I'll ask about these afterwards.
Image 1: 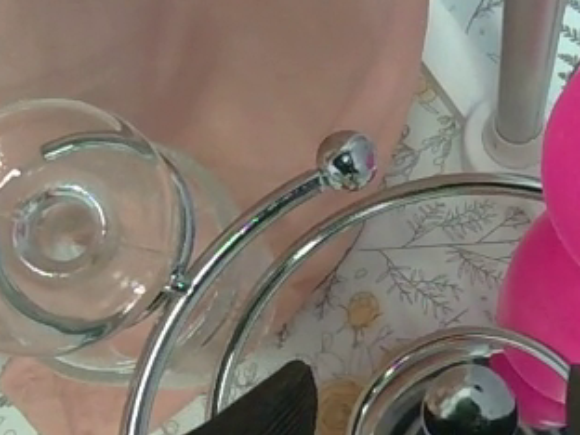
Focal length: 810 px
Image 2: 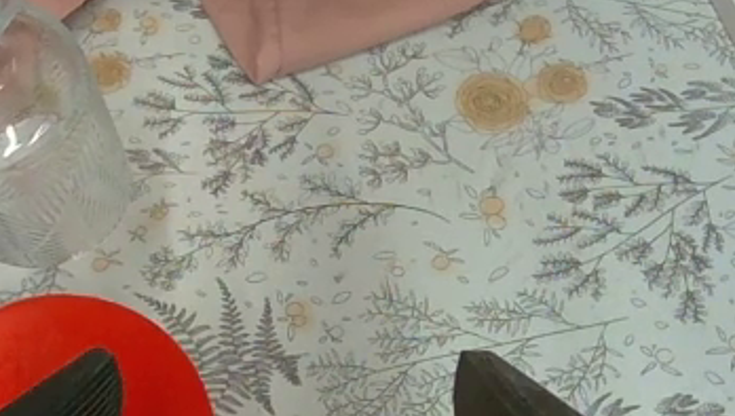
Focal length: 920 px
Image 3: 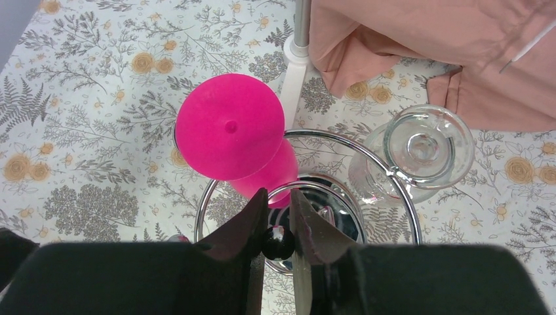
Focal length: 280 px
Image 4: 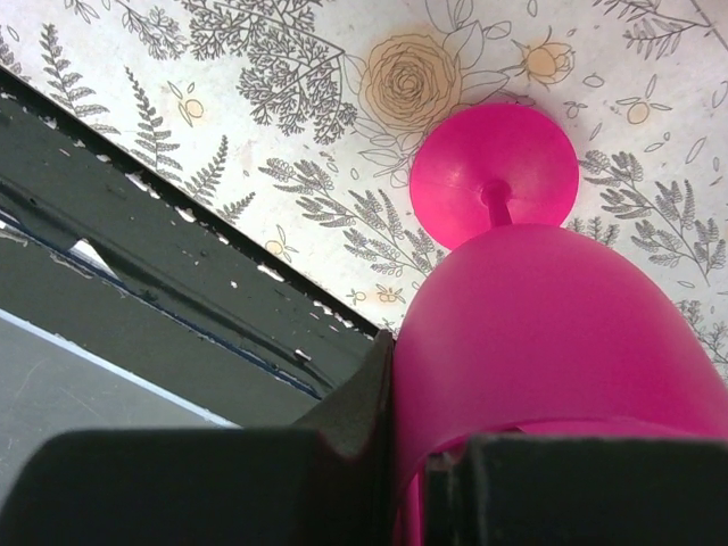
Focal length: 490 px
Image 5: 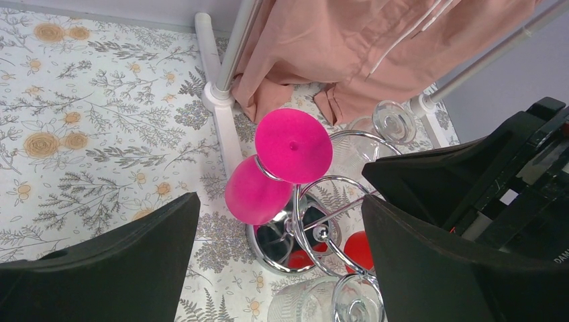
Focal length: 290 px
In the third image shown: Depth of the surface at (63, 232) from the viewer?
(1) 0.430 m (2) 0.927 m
(1) 0.430 m
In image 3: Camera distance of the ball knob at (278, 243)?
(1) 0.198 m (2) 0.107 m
(2) 0.107 m
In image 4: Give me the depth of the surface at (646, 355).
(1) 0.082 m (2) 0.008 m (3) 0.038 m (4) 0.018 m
(1) 0.082 m
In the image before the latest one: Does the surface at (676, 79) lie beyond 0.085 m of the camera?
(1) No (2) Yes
(2) Yes
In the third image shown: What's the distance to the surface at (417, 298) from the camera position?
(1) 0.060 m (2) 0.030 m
(2) 0.030 m
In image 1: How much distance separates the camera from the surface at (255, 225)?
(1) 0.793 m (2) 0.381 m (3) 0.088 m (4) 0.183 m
(4) 0.183 m
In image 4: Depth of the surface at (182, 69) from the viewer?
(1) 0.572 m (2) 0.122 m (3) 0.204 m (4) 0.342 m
(3) 0.204 m
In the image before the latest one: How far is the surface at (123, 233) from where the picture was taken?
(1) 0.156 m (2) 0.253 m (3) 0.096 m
(2) 0.253 m
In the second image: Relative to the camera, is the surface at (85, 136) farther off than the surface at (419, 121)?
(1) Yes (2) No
(2) No
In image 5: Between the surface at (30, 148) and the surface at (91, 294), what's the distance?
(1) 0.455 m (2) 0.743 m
(1) 0.455 m
